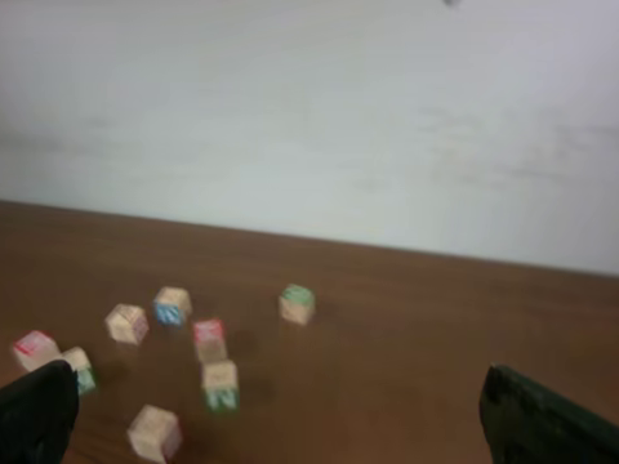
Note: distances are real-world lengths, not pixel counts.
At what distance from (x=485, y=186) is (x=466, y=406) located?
0.290 m

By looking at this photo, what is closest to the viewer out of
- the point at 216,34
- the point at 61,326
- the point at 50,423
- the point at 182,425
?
the point at 50,423

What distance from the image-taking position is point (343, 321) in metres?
0.505

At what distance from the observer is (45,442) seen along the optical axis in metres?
0.079

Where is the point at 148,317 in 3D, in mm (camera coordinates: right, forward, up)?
(-200, 508, -107)

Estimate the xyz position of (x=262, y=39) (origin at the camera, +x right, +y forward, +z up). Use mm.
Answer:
(-62, 542, 253)

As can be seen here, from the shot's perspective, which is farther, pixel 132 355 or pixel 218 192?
pixel 218 192

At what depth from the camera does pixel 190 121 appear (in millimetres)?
629

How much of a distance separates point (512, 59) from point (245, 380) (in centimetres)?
46.0

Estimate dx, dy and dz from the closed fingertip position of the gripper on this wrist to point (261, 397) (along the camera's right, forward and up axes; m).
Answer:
(-0.040, 0.315, -0.129)

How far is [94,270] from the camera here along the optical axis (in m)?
0.598

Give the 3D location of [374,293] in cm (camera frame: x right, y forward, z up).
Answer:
(8.4, 55.2, -7.9)

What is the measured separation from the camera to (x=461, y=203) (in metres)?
0.587

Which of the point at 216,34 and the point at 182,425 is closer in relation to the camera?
the point at 182,425

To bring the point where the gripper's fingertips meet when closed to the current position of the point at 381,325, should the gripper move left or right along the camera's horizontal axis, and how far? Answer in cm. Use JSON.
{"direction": "right", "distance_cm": 9.1}

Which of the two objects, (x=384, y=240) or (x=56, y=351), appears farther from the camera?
(x=384, y=240)

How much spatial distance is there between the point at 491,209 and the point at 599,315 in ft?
0.565

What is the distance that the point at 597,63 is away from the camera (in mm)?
471

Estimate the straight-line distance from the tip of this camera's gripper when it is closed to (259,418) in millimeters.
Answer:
329

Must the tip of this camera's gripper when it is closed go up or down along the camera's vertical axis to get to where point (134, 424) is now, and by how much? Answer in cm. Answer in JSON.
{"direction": "down", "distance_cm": 14.7}

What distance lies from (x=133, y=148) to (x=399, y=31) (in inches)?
17.72

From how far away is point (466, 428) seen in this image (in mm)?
383

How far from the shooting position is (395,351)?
464mm

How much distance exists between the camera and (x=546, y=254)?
59.3 cm

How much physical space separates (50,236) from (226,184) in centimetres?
32.3

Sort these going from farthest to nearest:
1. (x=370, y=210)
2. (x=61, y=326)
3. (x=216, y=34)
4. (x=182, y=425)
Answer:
(x=370, y=210) → (x=216, y=34) → (x=61, y=326) → (x=182, y=425)

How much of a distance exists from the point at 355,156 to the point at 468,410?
1.126 feet
